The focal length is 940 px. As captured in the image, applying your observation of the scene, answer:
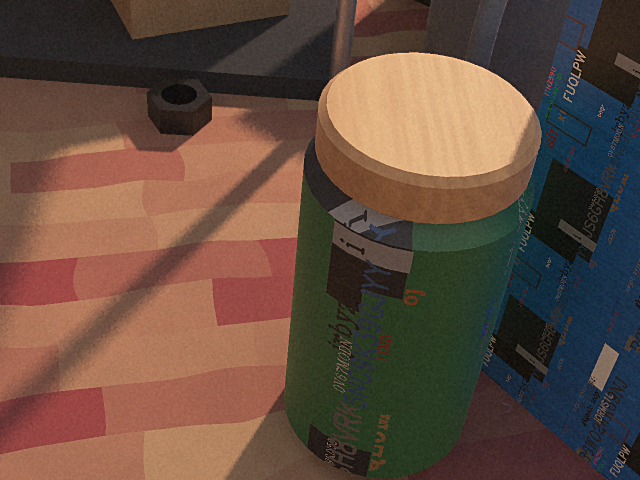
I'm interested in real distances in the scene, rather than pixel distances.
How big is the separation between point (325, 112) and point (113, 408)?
140 mm

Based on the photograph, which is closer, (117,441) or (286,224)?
(117,441)

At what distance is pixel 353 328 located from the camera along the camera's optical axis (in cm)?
25.3

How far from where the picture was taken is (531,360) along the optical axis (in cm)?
31.4

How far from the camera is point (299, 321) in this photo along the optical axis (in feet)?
0.901

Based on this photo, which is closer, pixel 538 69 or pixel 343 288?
pixel 343 288

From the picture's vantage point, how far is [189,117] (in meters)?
0.420

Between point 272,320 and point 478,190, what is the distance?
147 mm

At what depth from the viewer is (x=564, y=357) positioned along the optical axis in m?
0.301

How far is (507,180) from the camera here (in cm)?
22.3

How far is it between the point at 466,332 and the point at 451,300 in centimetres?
1.8

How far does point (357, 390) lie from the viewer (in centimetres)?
26.9

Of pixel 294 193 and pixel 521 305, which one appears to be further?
pixel 294 193

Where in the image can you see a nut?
[179, 106]

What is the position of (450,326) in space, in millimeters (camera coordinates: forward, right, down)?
(250, 35, 23)

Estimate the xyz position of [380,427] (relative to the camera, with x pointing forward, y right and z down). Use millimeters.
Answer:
(278, 18, 56)

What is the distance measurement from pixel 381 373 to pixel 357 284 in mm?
33

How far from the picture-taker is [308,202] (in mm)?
245
